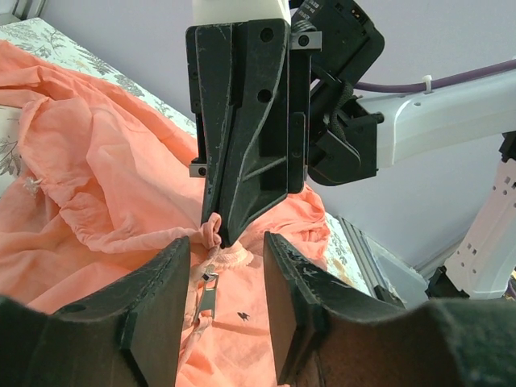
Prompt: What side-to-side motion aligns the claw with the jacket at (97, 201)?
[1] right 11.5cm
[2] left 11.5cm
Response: 2

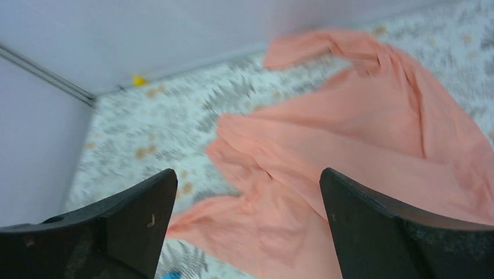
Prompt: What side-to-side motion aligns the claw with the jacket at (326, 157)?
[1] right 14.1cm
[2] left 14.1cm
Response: 1

